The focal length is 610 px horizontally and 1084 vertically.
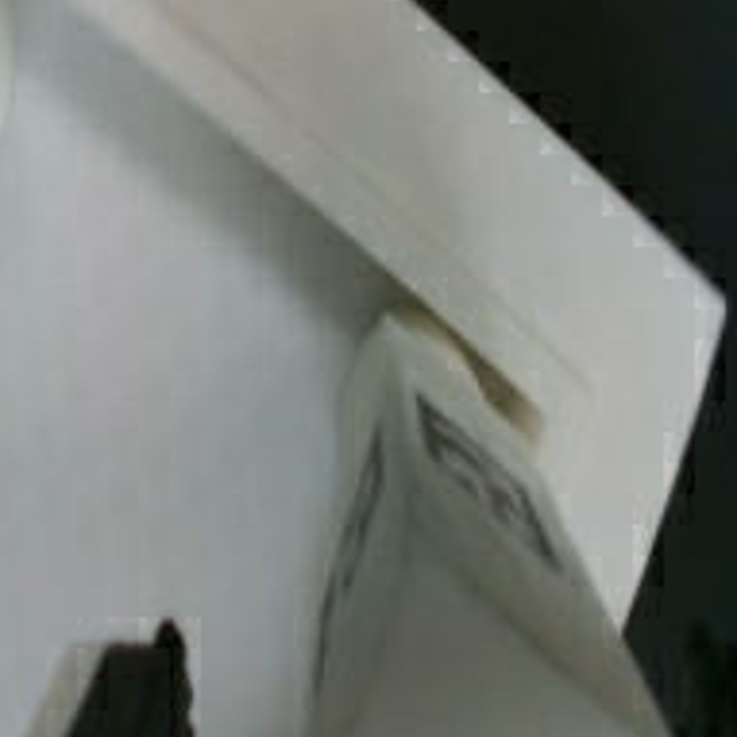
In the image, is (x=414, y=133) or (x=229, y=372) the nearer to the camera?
(x=414, y=133)

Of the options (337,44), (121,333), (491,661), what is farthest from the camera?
(121,333)

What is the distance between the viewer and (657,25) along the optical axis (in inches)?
5.44

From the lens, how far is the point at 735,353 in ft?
0.48

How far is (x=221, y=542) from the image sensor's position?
0.15m

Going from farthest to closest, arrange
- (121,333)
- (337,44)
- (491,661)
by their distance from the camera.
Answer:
(121,333)
(337,44)
(491,661)

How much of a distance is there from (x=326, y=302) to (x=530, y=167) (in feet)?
0.17

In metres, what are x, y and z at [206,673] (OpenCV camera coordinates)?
(-0.041, 0.043, 0.156)

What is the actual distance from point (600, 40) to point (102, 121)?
11.4 cm

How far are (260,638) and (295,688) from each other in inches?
0.45

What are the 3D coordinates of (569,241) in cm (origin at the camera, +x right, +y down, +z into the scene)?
(3.9, -1.4, 11.6)

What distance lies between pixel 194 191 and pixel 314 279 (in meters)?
0.03

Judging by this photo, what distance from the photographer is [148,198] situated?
5.60 inches

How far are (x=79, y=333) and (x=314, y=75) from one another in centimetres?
7.1

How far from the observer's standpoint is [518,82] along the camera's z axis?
0.14 meters

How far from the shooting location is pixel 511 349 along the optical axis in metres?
0.12

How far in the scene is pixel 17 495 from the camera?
0.15 meters

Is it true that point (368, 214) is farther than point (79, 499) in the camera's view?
No

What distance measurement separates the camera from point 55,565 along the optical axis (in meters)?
0.15

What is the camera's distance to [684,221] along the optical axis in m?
0.14

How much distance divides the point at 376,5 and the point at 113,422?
0.09 meters

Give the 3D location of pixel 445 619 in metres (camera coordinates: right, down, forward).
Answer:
(0.008, 0.014, 0.060)

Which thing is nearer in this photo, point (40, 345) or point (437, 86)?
point (437, 86)
